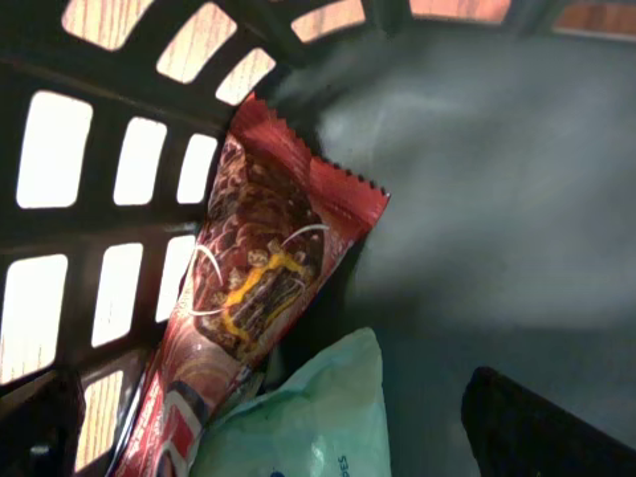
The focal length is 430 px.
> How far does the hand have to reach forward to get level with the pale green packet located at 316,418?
about 1.6 cm
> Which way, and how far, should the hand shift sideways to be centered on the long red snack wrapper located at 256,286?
left: 0.3 cm
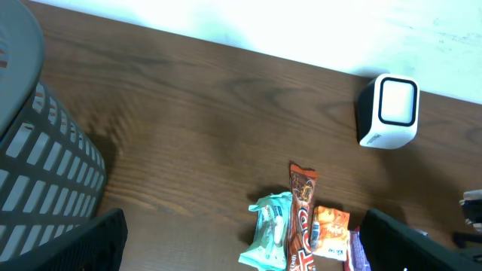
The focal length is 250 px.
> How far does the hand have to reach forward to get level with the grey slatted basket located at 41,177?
about 10.5 cm
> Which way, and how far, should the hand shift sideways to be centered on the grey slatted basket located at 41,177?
left: 17.7 cm
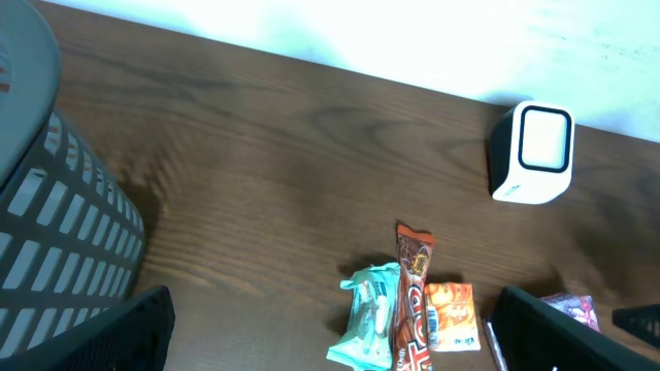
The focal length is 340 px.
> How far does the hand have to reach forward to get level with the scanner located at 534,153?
about 33.4 cm
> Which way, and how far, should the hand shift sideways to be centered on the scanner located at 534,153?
right: 26.1 cm
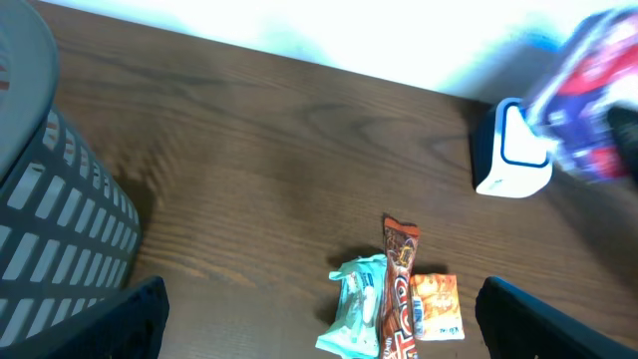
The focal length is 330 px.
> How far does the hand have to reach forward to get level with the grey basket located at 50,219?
about 10.0 cm
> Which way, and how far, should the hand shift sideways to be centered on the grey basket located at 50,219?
left: 17.1 cm
